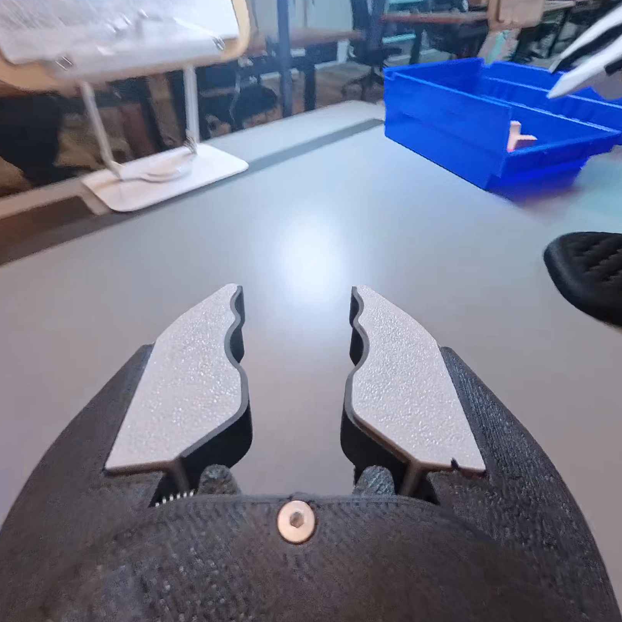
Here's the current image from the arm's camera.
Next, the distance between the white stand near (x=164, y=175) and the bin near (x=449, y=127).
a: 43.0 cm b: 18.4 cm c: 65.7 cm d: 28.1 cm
a

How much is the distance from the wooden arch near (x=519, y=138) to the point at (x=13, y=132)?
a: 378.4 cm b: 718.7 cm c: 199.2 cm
c

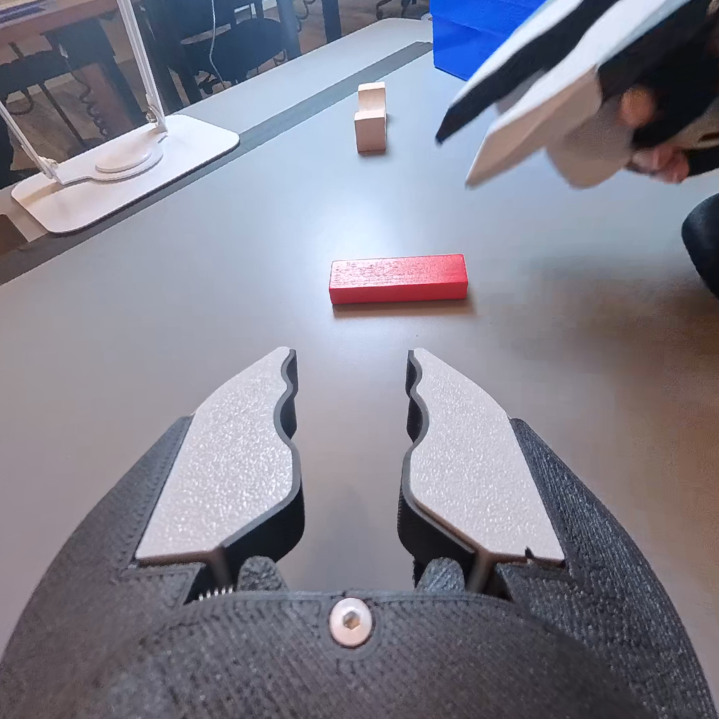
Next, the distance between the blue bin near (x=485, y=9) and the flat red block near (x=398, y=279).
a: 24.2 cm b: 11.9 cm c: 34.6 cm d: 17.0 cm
c

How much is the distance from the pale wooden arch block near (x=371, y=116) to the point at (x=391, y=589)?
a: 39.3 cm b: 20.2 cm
a

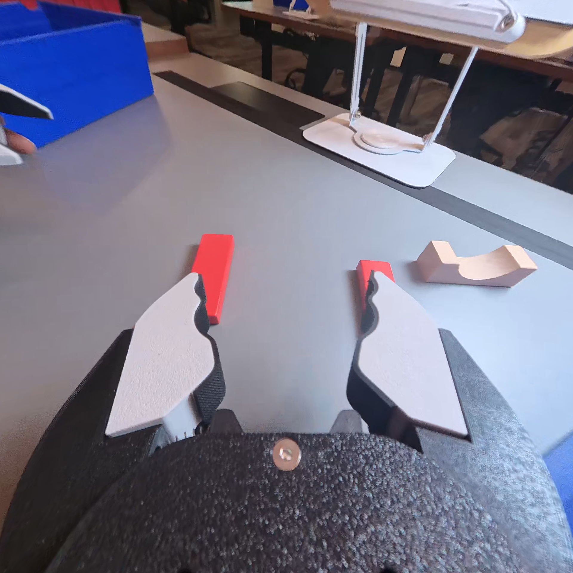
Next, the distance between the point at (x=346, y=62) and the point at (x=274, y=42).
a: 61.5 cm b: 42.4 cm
a

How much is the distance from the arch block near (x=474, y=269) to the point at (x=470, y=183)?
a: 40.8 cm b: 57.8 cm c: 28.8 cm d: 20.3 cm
d

